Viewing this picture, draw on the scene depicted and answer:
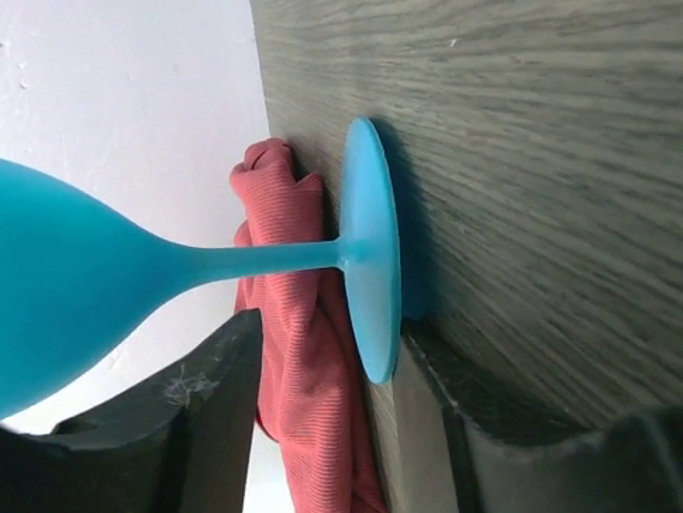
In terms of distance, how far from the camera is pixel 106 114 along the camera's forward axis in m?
0.387

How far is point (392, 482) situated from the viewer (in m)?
0.214

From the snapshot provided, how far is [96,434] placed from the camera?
0.066 metres

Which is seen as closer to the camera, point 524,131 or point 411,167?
point 524,131

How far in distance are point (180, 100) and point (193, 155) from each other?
40 millimetres

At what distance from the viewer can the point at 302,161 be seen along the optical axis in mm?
266

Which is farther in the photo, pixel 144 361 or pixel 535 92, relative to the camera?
pixel 144 361

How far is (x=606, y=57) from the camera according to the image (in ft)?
0.209

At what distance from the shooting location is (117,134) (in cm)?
39.4

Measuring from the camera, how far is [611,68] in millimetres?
63

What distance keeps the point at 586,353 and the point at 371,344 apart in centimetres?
8.2

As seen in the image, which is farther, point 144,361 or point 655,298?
point 144,361

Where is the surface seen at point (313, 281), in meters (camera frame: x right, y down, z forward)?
(-0.011, 0.009, 0.212)

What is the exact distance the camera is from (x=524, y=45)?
78 millimetres

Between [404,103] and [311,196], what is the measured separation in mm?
95

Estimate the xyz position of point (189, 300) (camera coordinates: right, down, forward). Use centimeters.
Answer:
(-12.5, 3.7, 45.3)

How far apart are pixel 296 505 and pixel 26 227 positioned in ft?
0.594

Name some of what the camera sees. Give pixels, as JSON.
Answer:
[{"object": "blue wine glass", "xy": [369, 245]}]
